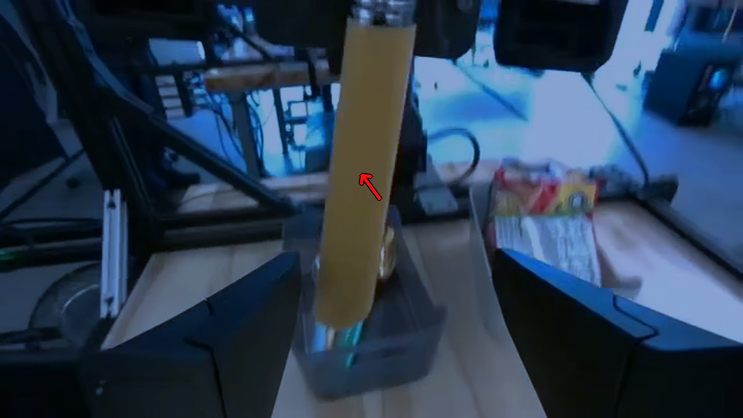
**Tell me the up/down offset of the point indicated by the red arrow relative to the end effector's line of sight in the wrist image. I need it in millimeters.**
up: 33

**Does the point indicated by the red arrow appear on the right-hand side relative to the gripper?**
Nope

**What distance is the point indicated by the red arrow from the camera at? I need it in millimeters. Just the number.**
83

